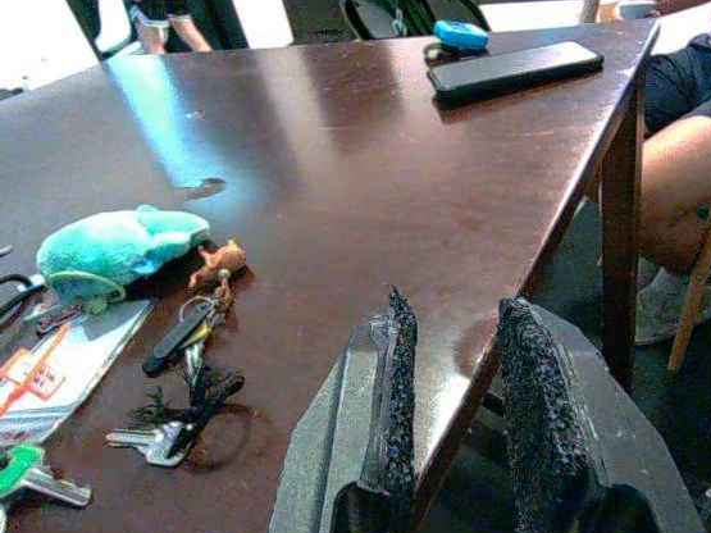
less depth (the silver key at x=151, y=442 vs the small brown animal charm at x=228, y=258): silver key
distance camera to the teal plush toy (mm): 299
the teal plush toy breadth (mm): 46
